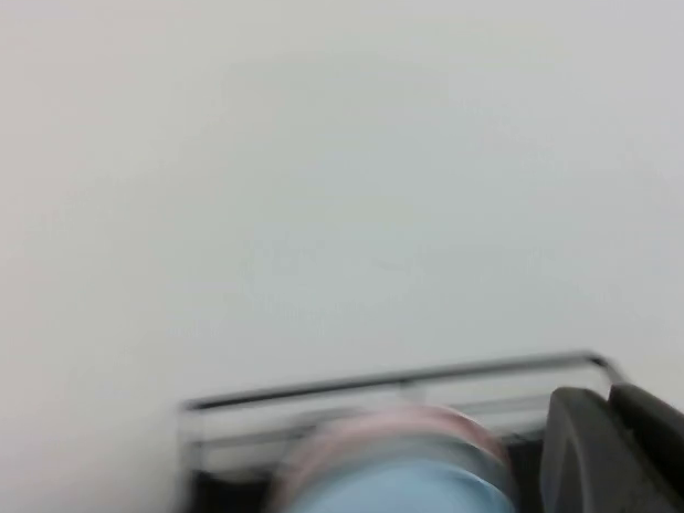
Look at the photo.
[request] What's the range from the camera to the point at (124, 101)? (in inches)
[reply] 18.2 inches
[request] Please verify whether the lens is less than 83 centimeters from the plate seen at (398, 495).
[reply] yes
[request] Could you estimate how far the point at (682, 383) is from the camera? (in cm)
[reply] 70.5 centimeters
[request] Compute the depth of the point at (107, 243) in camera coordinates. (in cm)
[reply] 52.0 centimeters
